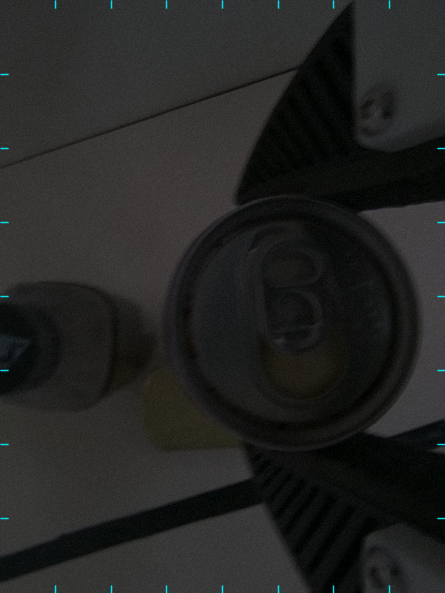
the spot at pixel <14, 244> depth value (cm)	34.7
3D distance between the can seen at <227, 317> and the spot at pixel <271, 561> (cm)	29.3
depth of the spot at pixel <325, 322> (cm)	8.6
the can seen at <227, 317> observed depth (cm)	9.2
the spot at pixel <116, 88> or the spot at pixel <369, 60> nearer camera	spot at pixel <369, 60>
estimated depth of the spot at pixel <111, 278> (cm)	33.8
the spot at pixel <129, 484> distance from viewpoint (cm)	32.3
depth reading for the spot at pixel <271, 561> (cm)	31.1
